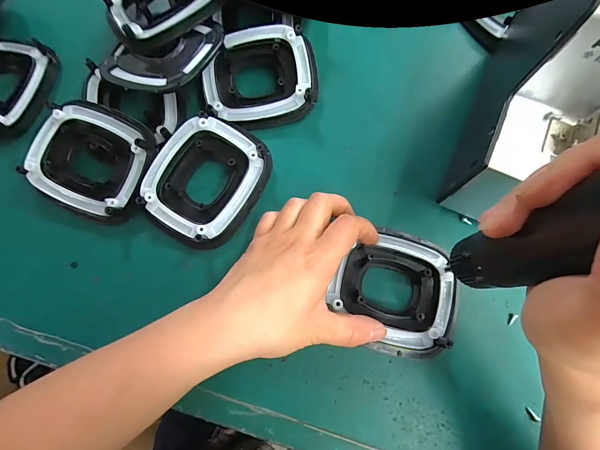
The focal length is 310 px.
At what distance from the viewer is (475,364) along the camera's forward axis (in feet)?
0.791

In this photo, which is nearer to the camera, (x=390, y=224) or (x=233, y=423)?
(x=233, y=423)

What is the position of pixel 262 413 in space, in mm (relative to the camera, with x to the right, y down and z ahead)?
(-28, 140, 232)

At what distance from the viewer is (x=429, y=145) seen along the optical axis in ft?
0.935

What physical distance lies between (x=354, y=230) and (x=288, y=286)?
6.2 centimetres

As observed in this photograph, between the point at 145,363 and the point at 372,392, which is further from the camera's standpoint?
the point at 372,392

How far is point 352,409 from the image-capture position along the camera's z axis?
0.235 m

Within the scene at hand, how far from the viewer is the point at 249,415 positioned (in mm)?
232

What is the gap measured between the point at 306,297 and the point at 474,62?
28.3cm

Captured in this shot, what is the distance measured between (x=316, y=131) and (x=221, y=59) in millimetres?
109

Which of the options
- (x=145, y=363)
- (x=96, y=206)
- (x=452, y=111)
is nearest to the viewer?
(x=145, y=363)

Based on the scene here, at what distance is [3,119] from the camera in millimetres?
285

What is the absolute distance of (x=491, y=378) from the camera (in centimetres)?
23.8

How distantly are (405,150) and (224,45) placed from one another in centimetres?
19.0

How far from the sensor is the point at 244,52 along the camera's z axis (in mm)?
289

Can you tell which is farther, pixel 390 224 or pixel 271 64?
pixel 271 64

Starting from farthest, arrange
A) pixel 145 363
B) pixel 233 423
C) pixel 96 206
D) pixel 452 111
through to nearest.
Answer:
pixel 452 111 > pixel 96 206 > pixel 233 423 > pixel 145 363

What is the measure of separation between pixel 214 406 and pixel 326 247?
150mm

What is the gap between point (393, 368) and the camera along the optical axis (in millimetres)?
240

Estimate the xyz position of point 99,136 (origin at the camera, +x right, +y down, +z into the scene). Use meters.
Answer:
(-0.173, -0.076, 0.269)

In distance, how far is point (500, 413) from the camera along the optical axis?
0.761 ft

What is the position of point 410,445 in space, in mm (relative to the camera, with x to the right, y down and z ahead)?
(80, 158, 225)

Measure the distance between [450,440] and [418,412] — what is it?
2.9 centimetres
